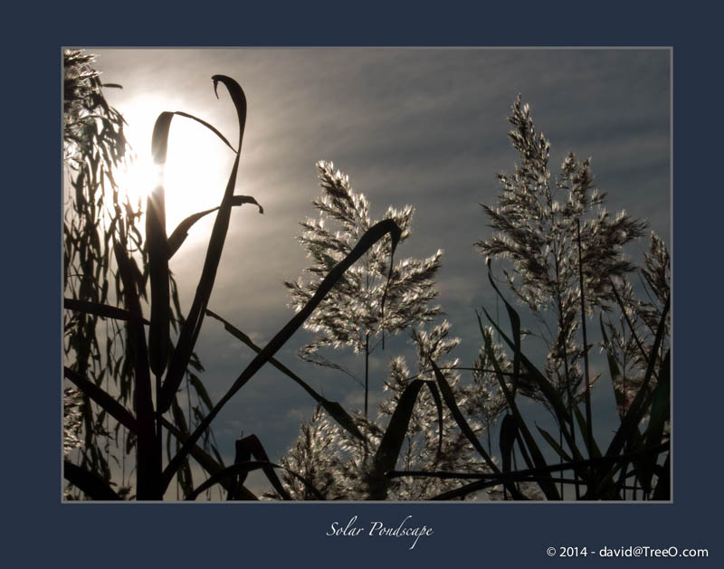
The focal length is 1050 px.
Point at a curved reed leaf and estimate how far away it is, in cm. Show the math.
Location: (210, 262)
Endpoints: (164, 412), (240, 86)
Apparent span = sqrt((240 - 164)^2 + (412 - 86)^2) = 335 px
True span ≈ 38.0 cm
Depth = focal length * true span / apparent span = 1050 * 38.0 / 335 = 119.1 cm
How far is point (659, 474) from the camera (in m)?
1.36
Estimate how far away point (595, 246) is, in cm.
177.5
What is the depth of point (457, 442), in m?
1.60
